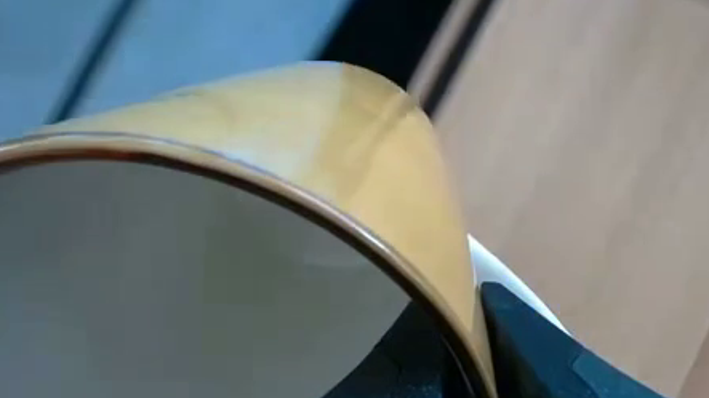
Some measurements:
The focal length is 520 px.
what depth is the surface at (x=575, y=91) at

about 12 inches

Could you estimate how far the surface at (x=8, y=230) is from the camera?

about 4 inches

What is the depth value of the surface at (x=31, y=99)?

about 64 inches

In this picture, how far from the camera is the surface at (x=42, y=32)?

about 66 inches

